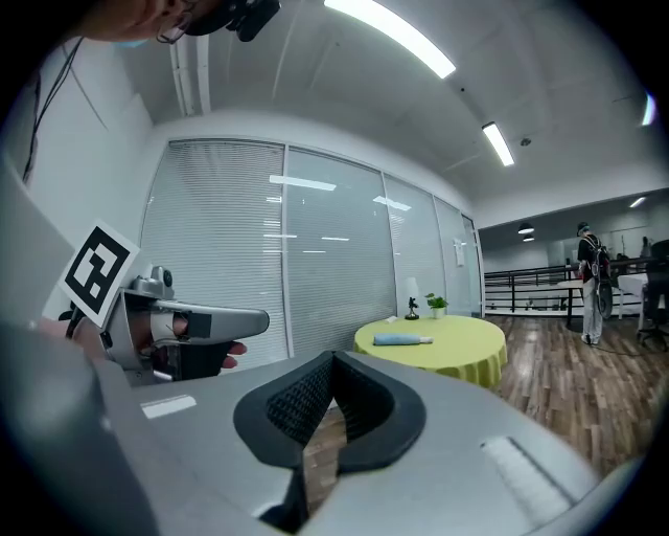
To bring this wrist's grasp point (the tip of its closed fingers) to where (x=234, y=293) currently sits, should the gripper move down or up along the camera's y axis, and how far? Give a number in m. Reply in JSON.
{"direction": "down", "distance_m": 0.118}

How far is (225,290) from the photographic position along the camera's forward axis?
0.965 meters

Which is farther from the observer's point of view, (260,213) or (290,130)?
(290,130)

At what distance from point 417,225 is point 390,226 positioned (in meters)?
0.527

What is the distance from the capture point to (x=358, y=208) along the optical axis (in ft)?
4.858

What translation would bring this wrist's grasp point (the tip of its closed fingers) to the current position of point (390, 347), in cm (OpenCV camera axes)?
(31.9, 38.4, 70.2)

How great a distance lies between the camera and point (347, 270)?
137.2 centimetres

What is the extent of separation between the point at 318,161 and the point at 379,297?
4.758ft

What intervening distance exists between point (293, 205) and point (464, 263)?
10.088ft

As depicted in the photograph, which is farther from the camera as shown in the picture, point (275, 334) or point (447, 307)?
point (447, 307)

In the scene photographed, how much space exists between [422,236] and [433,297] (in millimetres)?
964

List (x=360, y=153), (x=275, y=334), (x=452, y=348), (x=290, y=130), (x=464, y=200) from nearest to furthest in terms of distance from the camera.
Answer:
(x=452, y=348) < (x=275, y=334) < (x=290, y=130) < (x=360, y=153) < (x=464, y=200)

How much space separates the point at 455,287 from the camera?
2.218 metres

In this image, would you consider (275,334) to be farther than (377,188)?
No

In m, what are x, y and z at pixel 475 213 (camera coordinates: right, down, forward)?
(3.432, -1.373, 2.999)

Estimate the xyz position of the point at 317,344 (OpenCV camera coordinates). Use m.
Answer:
(-0.141, 0.611, 1.199)

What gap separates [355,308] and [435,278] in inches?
52.53

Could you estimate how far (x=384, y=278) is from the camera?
1543 millimetres

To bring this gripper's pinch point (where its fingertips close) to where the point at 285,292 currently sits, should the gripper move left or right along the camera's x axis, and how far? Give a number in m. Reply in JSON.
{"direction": "left", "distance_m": 0.355}

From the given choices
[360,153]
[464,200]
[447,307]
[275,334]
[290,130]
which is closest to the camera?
[275,334]

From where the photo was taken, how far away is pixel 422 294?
1.795 m

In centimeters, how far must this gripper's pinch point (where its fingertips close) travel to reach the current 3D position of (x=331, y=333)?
125.1

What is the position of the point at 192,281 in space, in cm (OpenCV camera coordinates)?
(-97.1, 8.2, 86.7)

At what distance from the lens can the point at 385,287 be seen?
1542 mm

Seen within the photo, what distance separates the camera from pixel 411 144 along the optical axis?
83.61 inches

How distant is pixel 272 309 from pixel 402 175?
2235 mm

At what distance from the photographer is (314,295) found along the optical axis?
1.224 meters
